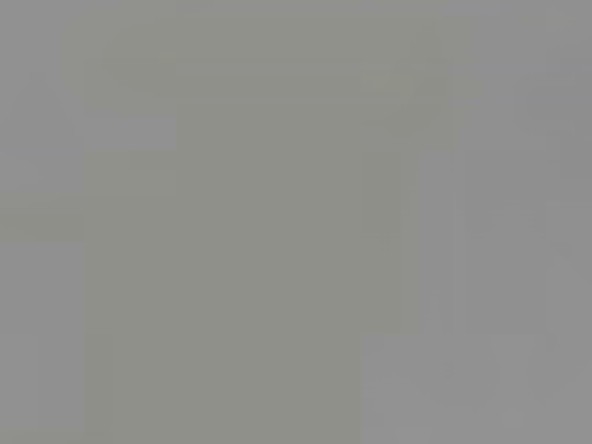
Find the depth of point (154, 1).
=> 77.0 centimetres
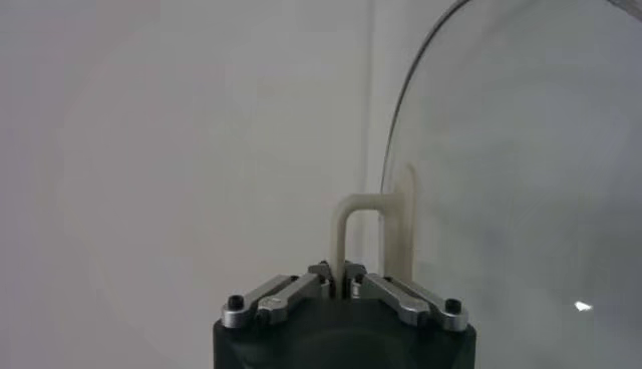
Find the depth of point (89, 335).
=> 55.5 centimetres
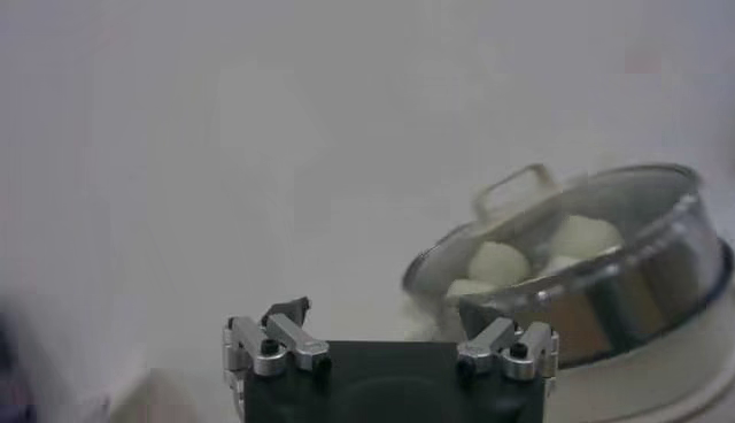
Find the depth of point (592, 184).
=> 46.5 centimetres
